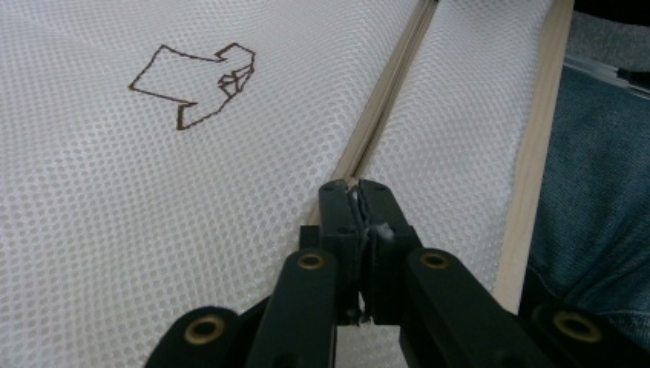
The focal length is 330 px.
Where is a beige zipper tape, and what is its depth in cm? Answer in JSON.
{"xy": [531, 157], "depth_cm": 17.3}
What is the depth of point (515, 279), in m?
0.135
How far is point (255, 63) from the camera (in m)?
0.196
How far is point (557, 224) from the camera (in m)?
0.245
